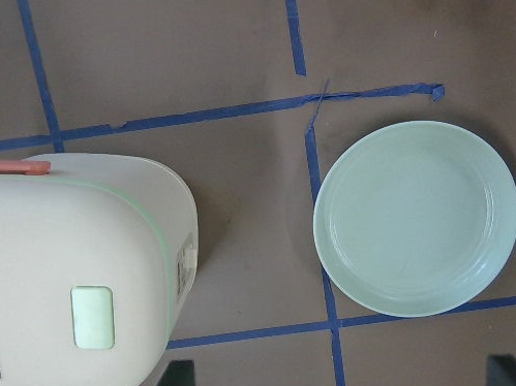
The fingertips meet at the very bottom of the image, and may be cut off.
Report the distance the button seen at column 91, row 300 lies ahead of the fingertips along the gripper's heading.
145 mm ahead.
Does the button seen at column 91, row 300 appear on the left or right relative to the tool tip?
Left, I think.
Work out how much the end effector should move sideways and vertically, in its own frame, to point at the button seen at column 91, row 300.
Go 147 mm to the left and 23 mm down.
